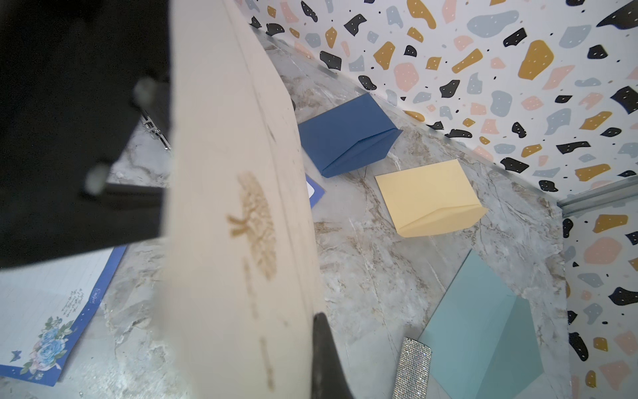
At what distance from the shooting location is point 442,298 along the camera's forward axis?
1.268 ft

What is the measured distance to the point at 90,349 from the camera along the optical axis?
27.2cm

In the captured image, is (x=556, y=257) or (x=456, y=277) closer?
(x=456, y=277)

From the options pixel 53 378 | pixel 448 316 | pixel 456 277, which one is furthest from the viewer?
pixel 456 277

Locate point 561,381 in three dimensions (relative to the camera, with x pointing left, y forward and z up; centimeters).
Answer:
(-42.0, 37.9, -28.9)

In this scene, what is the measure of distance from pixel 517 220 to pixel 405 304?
329mm

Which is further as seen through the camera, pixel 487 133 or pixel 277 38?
pixel 277 38

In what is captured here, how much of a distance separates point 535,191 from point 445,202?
0.909 ft

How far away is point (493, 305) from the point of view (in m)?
0.401

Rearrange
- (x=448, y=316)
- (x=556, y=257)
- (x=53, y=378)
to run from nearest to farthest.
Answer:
(x=53, y=378)
(x=448, y=316)
(x=556, y=257)

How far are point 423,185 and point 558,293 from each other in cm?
32.6

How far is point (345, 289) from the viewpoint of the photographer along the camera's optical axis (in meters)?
0.359

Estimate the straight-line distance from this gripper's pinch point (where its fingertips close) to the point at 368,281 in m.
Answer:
0.299

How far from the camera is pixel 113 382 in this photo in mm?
266

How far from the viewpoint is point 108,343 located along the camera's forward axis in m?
0.277

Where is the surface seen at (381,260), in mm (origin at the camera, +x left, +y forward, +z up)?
(-117, 388, -101)

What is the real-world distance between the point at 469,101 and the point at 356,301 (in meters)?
0.444

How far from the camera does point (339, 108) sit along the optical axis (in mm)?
487

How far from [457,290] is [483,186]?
0.238 metres

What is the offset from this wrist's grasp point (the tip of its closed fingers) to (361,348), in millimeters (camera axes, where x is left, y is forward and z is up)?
(-69, 238, -158)

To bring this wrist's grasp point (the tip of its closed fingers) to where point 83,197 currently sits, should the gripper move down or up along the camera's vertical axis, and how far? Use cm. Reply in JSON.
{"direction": "up", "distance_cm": 5.1}

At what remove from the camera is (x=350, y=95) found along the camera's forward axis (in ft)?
1.685

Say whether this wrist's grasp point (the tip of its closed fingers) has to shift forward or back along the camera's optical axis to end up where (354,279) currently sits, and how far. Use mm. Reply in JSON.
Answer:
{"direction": "forward", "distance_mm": 272}

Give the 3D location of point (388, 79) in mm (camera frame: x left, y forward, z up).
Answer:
(-169, 511, 251)

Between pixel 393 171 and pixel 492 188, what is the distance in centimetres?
24.2

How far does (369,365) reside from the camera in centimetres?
32.7

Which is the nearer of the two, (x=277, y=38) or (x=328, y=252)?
(x=328, y=252)
